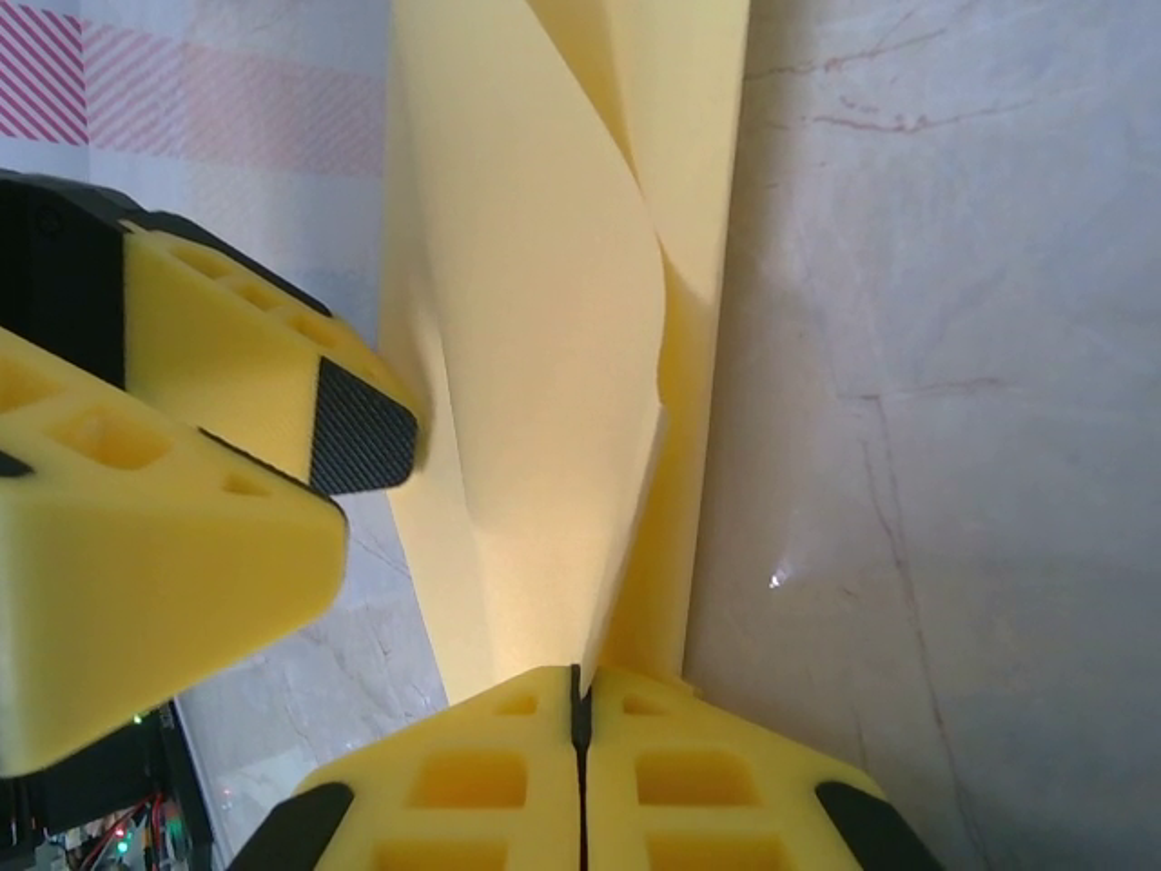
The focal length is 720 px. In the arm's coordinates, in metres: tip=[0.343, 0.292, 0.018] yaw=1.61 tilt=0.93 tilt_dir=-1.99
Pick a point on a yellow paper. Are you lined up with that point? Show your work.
Yellow paper: pixel (563, 127)
Spot straight below the gripper: (626, 689)
Offset right in the image ≈ -0.007 m
Offset up in the image ≈ 0.075 m
Image right, in the arm's axes = (cos(yaw), sin(yaw)) = (cos(1.61), sin(1.61)) = (-0.039, 0.999)
Image up, in the arm's axes = (-sin(yaw), cos(yaw)) = (-0.999, -0.039)
Move = offset right * image right + offset up * image up = -0.007 * (-0.039, 0.999) + 0.075 * (-0.999, -0.039) = (-0.075, -0.010) m
Goal = tip + move = (0.343, 0.292) + (-0.075, -0.010) = (0.268, 0.282) m
Length of the move = sqrt((-0.075)^2 + (-0.010)^2) = 0.076 m
Lined up (within 0.02 m)? 0.076 >= 0.02, so no
